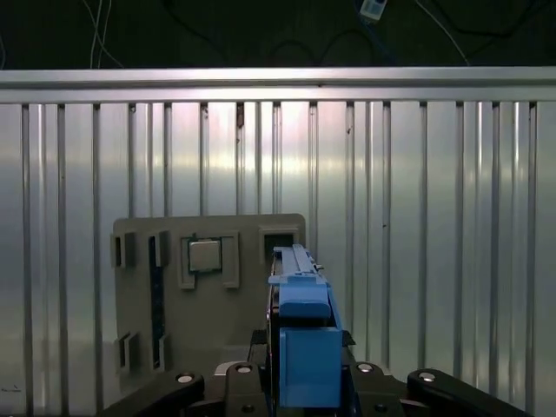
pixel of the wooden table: Wooden table not found
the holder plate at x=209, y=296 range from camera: 371 mm
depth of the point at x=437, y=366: 376 mm
